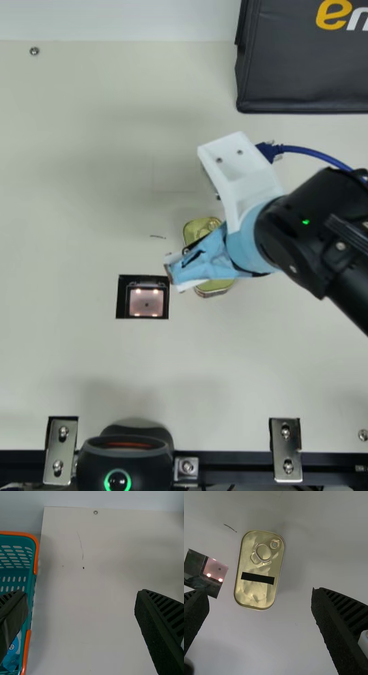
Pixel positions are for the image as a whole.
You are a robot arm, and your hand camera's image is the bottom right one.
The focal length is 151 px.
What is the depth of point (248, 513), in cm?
23.1
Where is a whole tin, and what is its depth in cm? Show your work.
Position in the image: (259, 570)
Edge pixels: (251, 608), (265, 531)
Size in pixels = sqrt((265 - 251)^2 + (608 - 531)^2) = 78 px
Physical size ≈ 10.6 cm
Depth = focal length * physical size / size in pixels = 151 * 10.6 / 78 = 20.5 cm
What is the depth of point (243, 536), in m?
0.235
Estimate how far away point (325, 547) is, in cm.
23.5
